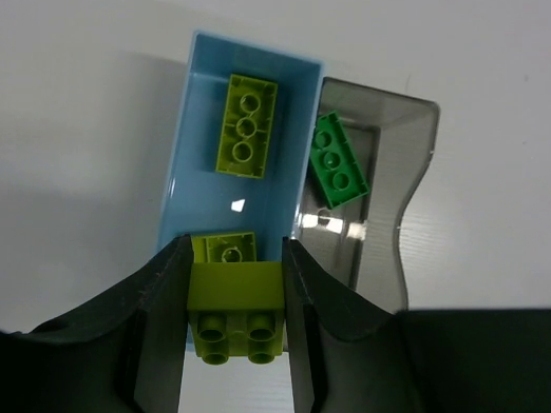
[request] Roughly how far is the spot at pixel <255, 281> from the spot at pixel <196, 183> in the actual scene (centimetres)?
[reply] 16.0 centimetres
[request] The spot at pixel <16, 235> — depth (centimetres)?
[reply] 25.9 centimetres
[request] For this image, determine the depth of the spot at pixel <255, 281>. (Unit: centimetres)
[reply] 13.4 centimetres
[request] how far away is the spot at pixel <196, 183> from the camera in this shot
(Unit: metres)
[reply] 0.282 metres
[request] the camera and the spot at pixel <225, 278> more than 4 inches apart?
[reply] yes
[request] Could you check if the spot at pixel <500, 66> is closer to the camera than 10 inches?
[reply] no
